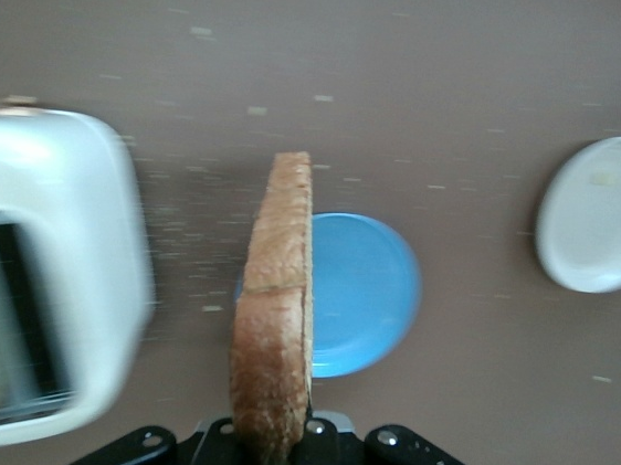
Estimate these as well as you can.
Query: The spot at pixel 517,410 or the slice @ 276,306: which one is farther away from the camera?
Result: the spot at pixel 517,410
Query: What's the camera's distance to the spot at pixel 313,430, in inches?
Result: 5 in
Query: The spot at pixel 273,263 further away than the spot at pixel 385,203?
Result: no
